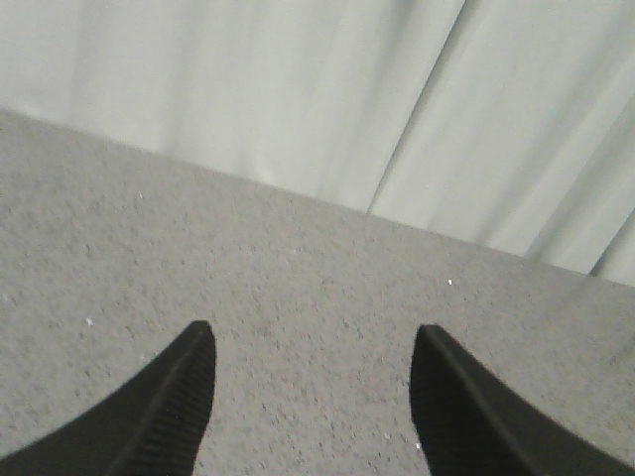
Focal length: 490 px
Note to self: check how much farther the spot at pixel (477, 324) is from the camera than the spot at pixel (234, 344). Report lengths in centimetres. Reply in plain English.
15.5 cm behind.
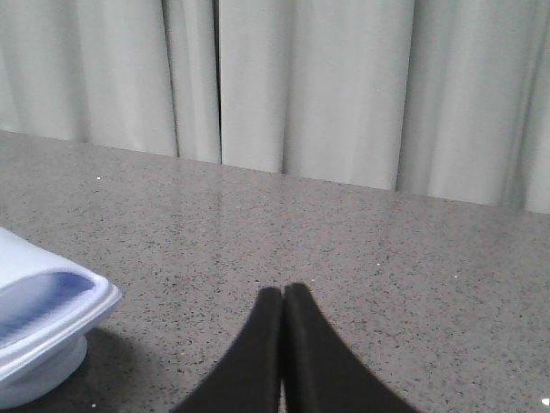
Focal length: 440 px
Note to self: check how much farther the spot at pixel (50, 135) is from the camera than the spot at pixel (257, 409). Report lengths in centimetres. Reply in plain English.
69.7 cm behind.
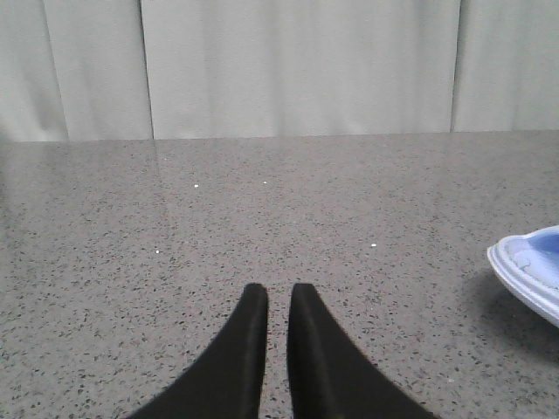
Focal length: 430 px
Note to self: check how much farther the spot at pixel (445, 51) is from the camera than the spot at pixel (24, 203). Report lengths in centimetres. Reply in plain English.
18.3 cm behind.
